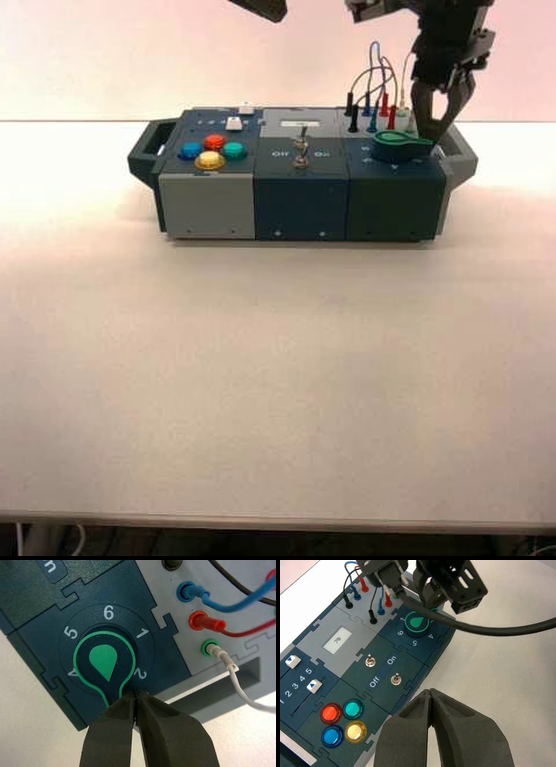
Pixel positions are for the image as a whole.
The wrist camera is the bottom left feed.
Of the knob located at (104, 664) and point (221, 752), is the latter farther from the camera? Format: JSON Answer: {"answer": true}
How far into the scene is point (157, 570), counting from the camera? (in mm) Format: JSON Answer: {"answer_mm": 123}
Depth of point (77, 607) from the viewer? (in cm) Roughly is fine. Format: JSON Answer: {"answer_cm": 13}
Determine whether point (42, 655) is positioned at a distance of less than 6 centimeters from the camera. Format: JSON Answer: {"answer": false}
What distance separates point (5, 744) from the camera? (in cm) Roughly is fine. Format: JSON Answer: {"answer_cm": 26}
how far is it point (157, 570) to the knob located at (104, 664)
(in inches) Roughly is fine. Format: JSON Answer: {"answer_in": 3}
